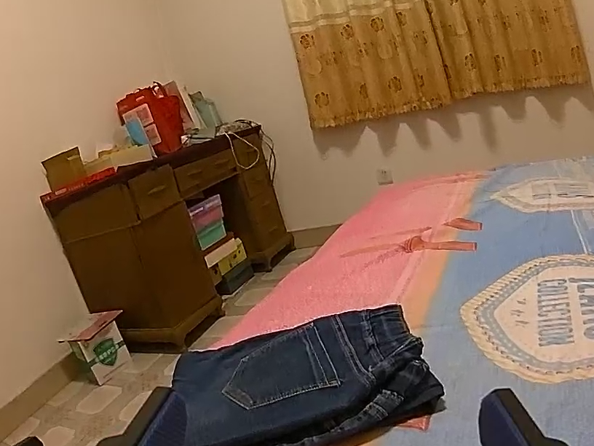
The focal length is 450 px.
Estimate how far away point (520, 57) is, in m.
1.78
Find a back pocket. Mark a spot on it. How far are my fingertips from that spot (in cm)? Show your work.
Where the fingertips would meet: at (333, 394), depth ≈ 12.9 cm
Back pocket: at (290, 364), depth ≈ 51.2 cm
Forward = object depth − fingertip depth = 51.2 − 12.9 = 38.3 cm
Right of the fingertips ≈ -4.7 cm
Down from the fingertips ≈ 7.2 cm
Distance = √(forward² + right² + down²) = √(38.3² + (-4.7)² + 7.2²) = 39.3 cm
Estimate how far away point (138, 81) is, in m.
2.21
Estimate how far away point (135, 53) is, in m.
2.19
